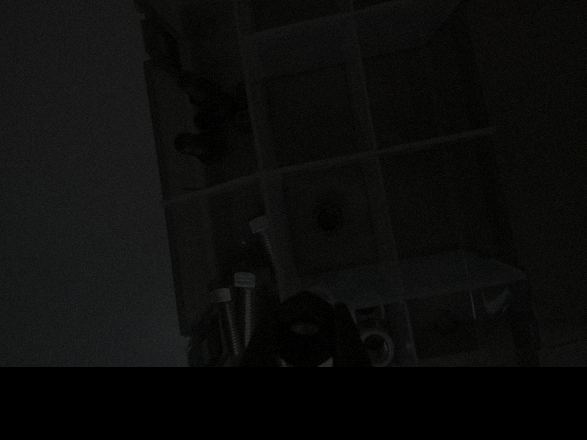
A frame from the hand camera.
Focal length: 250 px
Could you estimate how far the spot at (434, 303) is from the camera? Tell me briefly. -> I'd say 18.4 cm.
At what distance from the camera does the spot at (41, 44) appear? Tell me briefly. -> Estimated at 22.1 cm.
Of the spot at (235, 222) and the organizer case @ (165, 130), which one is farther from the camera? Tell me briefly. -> The spot at (235, 222) is more distant.
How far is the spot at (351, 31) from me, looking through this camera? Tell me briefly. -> I'd estimate 13.9 cm.
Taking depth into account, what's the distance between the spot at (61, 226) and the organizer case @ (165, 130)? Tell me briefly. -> Around 13.6 cm.
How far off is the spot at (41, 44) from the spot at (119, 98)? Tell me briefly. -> I get 8.2 cm.
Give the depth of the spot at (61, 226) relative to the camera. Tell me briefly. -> Depth: 21.7 cm.
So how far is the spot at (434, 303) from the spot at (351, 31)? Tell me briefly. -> 18.2 cm or so.
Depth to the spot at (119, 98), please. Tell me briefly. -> About 21.3 cm from the camera.
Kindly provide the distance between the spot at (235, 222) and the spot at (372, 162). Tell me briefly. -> Straight line: 11.2 cm.
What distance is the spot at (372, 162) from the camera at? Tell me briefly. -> Its depth is about 14.5 cm.
